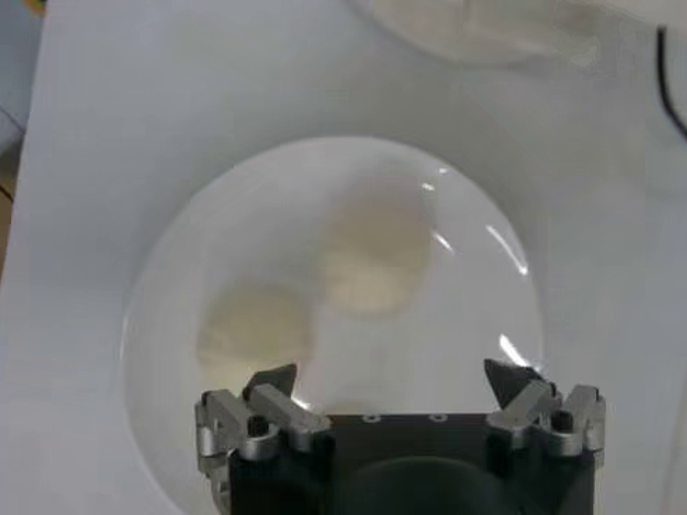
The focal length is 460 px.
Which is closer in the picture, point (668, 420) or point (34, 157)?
point (34, 157)

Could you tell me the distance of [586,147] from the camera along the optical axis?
1.309ft

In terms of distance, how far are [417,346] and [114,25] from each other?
12.28 inches

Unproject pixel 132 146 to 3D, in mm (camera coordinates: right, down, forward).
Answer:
(-142, -75, 321)

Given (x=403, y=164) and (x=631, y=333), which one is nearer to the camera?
(x=403, y=164)

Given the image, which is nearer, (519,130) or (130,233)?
(130,233)

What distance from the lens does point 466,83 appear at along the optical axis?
371 mm

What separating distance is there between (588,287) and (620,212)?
3.03 inches

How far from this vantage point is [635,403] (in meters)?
0.430

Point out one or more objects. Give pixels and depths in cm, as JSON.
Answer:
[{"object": "plate", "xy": [158, 350], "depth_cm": 32.2}]

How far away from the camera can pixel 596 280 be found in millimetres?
409

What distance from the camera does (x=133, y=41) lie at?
12.54 inches

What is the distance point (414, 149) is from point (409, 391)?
0.189m

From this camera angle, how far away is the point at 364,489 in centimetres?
12.7

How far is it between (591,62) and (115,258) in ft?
1.373

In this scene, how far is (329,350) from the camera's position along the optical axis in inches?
13.81

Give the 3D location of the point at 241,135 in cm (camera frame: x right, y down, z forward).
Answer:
(-7.2, -8.7, 33.5)

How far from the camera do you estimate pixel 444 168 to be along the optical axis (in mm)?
346
